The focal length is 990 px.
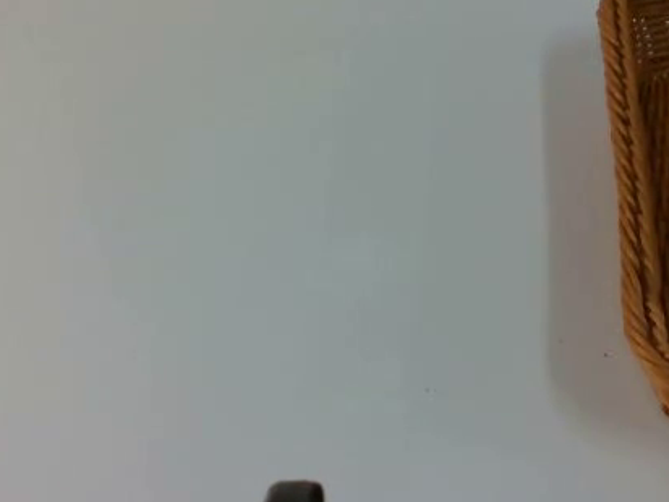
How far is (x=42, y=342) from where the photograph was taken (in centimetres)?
49.5

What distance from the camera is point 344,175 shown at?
56.3 cm

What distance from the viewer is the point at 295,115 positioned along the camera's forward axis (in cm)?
60.0

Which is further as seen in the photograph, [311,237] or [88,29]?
[88,29]

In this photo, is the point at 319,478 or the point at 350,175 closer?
the point at 319,478

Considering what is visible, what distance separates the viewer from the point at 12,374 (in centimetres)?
48.3

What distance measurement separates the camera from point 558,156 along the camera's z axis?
56.6 centimetres

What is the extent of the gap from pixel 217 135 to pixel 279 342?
0.159 metres

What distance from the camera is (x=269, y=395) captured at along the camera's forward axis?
0.468 metres

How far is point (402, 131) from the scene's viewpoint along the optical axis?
0.586 metres

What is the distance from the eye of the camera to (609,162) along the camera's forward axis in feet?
1.839

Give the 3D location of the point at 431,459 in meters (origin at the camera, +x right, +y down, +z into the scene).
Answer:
(0.043, 0.093, 0.441)

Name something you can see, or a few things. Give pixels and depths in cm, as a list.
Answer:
- basket (668, 371): 39.9 cm

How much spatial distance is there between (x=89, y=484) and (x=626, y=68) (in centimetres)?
33.1

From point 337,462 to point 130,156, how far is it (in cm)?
23.8

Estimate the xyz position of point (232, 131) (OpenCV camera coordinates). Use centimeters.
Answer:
(-6.1, -7.1, 59.3)

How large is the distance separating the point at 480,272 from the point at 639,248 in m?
0.097

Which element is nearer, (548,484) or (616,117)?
(548,484)
